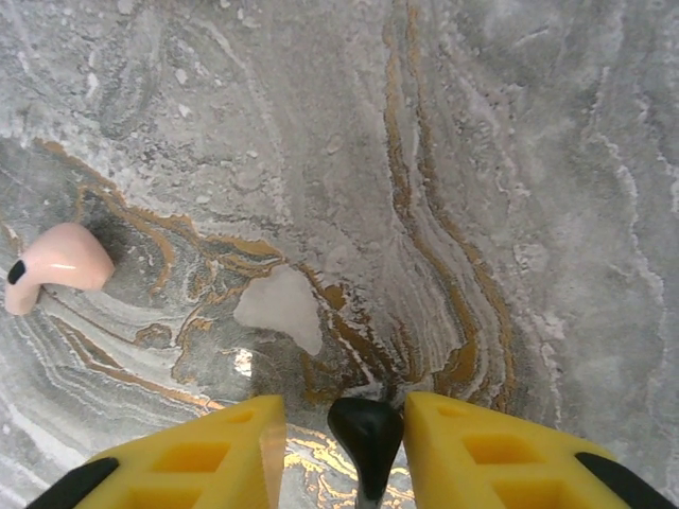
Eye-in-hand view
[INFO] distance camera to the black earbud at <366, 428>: 8.6 cm
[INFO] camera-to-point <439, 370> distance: 9.1 cm
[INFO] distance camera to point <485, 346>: 8.8 cm
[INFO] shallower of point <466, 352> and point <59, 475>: point <466, 352>
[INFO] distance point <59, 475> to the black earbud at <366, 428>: 9.1 cm
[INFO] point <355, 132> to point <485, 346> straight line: 5.2 cm
